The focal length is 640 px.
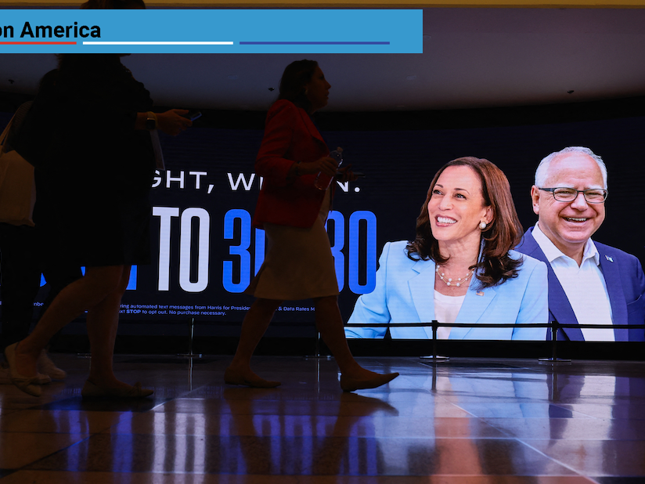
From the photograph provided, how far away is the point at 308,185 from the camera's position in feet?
8.63

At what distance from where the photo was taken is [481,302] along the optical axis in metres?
7.89

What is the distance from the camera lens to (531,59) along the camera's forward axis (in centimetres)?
730

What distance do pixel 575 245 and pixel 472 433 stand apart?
698 centimetres

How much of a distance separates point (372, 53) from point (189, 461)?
6.55m

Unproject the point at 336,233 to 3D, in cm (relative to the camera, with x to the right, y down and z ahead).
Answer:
(18, -11, 837)

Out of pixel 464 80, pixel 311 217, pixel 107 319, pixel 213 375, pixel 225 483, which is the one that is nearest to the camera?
pixel 225 483

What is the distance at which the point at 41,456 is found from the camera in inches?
47.0

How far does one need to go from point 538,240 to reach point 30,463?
7.53 meters

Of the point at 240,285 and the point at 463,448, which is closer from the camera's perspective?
the point at 463,448

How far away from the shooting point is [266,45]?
632cm

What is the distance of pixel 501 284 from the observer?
7.89m

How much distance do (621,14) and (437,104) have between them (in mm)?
2993

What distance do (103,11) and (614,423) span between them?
2159mm

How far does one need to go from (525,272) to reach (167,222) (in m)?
4.58

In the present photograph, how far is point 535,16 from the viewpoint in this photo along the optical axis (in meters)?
6.24

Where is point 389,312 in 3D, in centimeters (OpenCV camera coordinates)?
(85, 89, 814)

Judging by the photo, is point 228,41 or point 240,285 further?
point 240,285

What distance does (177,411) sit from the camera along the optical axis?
1.86 m

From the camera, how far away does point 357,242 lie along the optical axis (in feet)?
27.4

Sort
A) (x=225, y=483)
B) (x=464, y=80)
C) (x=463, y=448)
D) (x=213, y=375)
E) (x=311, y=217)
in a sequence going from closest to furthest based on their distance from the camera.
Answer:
(x=225, y=483)
(x=463, y=448)
(x=311, y=217)
(x=213, y=375)
(x=464, y=80)

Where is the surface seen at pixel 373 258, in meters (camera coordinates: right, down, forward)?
(0.67, 0.22, 8.34)

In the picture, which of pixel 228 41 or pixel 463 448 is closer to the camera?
pixel 463 448
